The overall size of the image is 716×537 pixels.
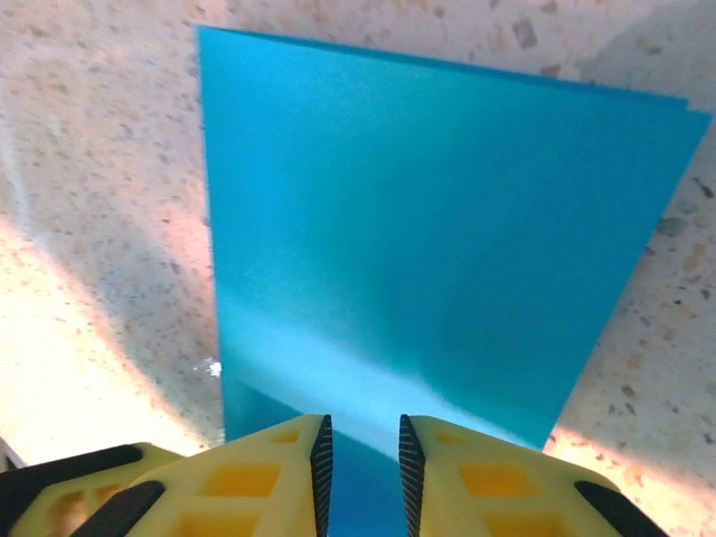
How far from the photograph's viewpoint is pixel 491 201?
83 mm

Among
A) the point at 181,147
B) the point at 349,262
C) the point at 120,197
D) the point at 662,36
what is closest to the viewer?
the point at 662,36

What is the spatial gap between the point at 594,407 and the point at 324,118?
0.275 ft

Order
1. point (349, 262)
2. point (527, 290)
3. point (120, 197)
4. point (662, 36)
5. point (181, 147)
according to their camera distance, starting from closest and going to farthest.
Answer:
point (662, 36) < point (527, 290) < point (349, 262) < point (181, 147) < point (120, 197)

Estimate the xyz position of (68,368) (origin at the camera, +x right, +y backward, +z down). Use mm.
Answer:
(-154, -229, 51)

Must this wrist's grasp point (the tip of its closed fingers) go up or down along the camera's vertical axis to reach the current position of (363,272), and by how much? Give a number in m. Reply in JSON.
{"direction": "up", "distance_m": 0.035}

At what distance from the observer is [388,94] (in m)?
0.088

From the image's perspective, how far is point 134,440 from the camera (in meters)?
0.214

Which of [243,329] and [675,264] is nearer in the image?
[675,264]

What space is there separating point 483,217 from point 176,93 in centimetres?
9.3

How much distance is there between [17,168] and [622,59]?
22.3cm

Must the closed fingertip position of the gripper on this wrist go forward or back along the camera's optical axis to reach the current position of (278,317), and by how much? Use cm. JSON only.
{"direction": "forward", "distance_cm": 3.3}

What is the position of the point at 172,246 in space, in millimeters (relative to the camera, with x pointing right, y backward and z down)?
(-62, -146, -9)

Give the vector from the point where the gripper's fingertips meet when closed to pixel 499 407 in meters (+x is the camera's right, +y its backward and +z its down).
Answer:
(0.030, -0.005, -0.004)

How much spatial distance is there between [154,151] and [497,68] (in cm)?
10.5

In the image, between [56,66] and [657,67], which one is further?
[56,66]

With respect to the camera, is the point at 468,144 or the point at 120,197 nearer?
the point at 468,144

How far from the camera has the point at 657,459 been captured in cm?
8.6

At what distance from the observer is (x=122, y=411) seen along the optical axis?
211 mm

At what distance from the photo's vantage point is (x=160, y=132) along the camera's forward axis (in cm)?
13.1

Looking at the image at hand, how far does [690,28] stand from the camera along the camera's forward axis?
0.063 meters

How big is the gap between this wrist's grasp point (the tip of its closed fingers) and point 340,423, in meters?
0.036

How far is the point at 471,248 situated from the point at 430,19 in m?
0.044

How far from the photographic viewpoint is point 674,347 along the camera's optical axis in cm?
7.8

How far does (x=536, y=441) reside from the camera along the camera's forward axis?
96mm

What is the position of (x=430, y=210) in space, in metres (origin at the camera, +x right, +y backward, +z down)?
(0.015, -0.091, -0.013)

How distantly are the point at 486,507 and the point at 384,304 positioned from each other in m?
0.055
